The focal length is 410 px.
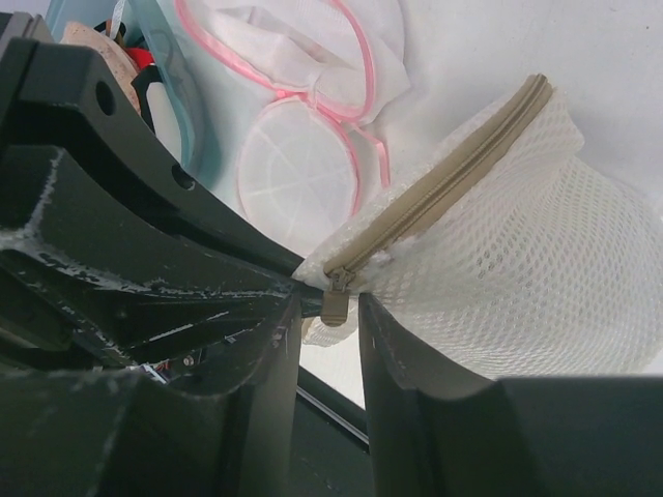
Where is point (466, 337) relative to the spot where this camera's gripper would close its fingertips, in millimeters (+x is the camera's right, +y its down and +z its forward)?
(54, 15, 8)

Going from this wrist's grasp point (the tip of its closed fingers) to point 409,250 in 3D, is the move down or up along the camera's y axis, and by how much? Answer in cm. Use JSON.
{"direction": "up", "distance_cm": 1.9}

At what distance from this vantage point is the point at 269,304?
0.149m

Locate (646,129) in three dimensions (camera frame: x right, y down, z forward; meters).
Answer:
(0.200, -0.079, 0.254)

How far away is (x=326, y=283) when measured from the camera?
0.477ft

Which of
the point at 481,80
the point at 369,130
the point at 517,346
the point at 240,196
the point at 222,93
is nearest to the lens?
the point at 517,346

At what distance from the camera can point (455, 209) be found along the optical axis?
13.0cm

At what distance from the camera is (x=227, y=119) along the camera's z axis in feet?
1.540

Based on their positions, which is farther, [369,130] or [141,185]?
[369,130]

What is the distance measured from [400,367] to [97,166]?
85 mm

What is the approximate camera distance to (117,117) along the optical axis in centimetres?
9.8

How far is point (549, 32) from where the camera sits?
0.280m

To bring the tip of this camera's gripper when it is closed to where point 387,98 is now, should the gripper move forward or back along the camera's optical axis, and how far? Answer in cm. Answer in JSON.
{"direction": "forward", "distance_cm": 16.0}

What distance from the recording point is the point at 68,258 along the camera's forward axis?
0.078 meters

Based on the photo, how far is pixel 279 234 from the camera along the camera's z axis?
428mm

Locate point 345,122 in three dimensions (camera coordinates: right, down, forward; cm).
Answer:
(1.1, -11.3, 34.6)

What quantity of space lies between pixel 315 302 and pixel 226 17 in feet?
1.068

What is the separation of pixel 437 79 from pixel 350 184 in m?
0.111

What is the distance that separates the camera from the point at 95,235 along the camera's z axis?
0.085 metres

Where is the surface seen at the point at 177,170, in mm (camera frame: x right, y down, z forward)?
(-47, -25, 121)

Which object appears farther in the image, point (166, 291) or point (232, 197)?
point (232, 197)

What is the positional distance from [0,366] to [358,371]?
0.322 m

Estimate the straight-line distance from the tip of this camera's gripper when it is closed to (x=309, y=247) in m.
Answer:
0.260

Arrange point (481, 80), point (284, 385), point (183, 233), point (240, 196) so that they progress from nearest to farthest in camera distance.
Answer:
point (284, 385) → point (183, 233) → point (481, 80) → point (240, 196)

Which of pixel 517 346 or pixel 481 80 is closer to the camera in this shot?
pixel 517 346

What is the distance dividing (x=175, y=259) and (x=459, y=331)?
0.350 feet

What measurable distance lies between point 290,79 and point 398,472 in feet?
1.178
